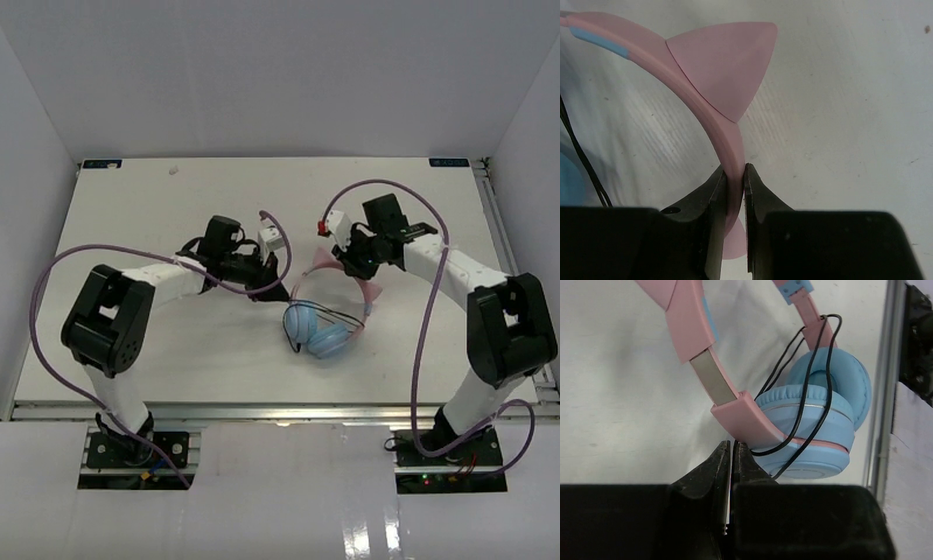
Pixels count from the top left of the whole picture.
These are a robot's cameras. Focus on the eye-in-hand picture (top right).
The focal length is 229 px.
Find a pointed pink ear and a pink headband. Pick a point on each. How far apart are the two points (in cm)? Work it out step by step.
Pointed pink ear: pixel (729, 64), depth: about 10.7 cm
Pink headband: pixel (708, 113), depth: about 10.7 cm
Difference in the image plane: about 2.5 cm
Depth difference = 10.7 - 10.7 = 0.0 cm
Distance = sqrt(difference in the image plane^2 + depth difference^2) = sqrt(2.5^2 + 0.0^2) = 2.5 cm
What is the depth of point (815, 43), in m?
0.196
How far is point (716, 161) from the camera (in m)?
0.212
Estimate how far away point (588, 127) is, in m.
0.191
